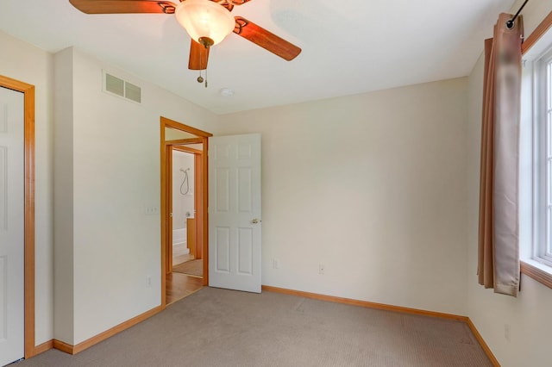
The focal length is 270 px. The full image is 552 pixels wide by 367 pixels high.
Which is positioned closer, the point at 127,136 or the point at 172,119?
the point at 127,136

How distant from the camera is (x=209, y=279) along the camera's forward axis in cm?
369

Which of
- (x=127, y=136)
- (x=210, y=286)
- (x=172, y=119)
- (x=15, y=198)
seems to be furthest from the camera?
(x=210, y=286)

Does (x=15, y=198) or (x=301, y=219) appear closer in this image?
(x=15, y=198)

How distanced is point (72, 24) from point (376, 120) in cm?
283

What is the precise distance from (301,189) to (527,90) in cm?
222

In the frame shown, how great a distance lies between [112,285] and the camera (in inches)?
95.1

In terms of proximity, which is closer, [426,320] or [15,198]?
[15,198]

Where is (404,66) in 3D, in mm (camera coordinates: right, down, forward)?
(1185, -1074, 2438)

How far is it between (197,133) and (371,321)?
3.00 meters

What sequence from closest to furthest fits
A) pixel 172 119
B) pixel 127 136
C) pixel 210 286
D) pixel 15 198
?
pixel 15 198 < pixel 127 136 < pixel 172 119 < pixel 210 286

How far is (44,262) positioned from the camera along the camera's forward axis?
85.4 inches

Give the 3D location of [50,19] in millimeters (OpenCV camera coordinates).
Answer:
(-1511, -1100, 1776)

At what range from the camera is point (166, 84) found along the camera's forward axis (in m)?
2.86

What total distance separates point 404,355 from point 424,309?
86 cm

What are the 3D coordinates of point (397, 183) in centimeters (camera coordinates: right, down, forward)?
(133, 0, 291)

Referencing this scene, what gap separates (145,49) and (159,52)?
4.3 inches

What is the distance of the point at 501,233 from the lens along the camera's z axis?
5.18ft

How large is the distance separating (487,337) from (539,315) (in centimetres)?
88

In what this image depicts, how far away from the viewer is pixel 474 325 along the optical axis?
7.93ft

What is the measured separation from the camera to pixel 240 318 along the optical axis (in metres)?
2.74

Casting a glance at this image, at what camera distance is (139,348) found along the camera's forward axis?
87.1 inches

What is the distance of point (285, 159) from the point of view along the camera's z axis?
136 inches
